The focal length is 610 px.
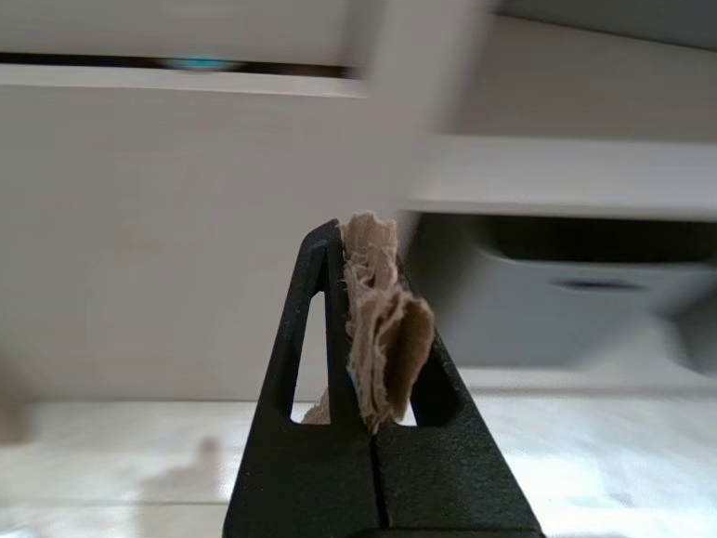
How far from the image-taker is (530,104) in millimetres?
557

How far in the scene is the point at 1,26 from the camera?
0.288m

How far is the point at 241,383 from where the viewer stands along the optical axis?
0.717 m

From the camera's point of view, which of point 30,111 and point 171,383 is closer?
point 30,111

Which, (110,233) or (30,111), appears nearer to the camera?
(30,111)

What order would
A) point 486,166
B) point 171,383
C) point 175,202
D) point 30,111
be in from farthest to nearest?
point 171,383 → point 486,166 → point 175,202 → point 30,111

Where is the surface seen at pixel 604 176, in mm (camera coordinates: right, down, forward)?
(200, -77, 523)

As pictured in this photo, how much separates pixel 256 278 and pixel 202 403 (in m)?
0.329

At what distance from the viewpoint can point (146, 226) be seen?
0.426 metres

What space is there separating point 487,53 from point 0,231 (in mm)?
452

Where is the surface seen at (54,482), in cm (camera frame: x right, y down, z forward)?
(-38.9, 27.3, 73.6)

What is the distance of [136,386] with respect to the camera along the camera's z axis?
2.251ft

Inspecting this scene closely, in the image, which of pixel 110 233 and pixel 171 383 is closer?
pixel 110 233

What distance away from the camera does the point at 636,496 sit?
850 mm

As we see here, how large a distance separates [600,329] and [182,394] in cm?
51.9

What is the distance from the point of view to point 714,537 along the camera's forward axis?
835 millimetres

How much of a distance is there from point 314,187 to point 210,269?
128 millimetres

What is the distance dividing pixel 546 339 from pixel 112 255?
0.549 m

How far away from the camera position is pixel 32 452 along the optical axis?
75.0cm

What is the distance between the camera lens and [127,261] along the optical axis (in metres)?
0.460

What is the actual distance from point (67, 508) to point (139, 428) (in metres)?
0.129

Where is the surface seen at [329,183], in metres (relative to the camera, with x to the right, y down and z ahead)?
(-0.021, -0.058, 0.414)

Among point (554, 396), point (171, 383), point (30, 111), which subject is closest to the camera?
point (30, 111)
